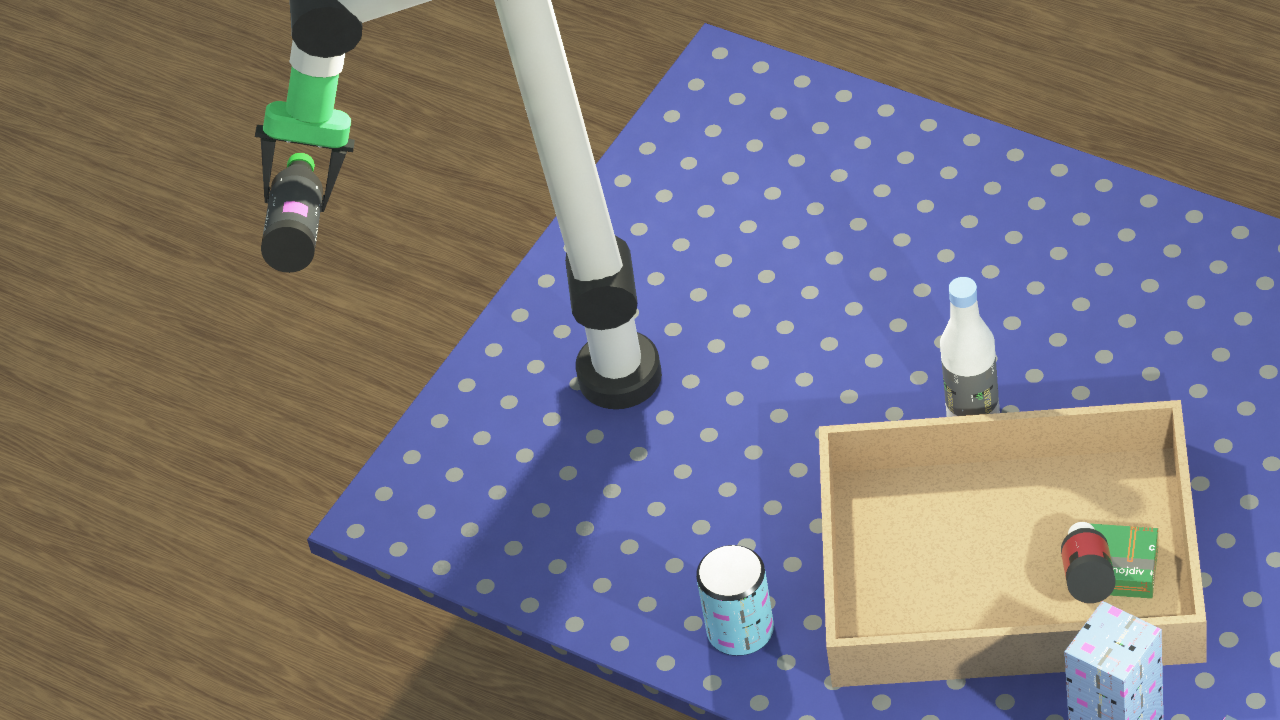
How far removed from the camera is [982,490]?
412.7 centimetres

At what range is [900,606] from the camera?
159.03 inches

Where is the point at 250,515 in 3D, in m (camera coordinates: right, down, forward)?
(-0.539, 0.215, 5.126)

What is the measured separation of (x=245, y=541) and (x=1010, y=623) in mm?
1442

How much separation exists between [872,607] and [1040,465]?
26.4cm

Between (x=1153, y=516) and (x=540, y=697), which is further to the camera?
(x=540, y=697)

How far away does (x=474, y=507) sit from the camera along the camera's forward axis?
13.789 ft

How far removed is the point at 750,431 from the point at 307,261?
1.915ft

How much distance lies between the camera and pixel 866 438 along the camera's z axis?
4121mm

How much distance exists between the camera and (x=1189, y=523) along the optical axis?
3974 mm

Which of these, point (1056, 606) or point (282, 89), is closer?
point (1056, 606)

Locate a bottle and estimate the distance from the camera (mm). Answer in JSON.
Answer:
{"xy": [968, 356], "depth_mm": 4067}

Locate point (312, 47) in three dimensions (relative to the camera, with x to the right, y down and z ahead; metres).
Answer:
(-0.343, -0.327, 3.876)

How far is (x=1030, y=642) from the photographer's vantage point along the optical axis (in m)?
3.921

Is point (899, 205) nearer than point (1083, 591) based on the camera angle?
No

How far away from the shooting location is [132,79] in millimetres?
5703

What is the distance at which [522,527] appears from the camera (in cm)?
417.6

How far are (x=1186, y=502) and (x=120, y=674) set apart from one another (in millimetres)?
1643
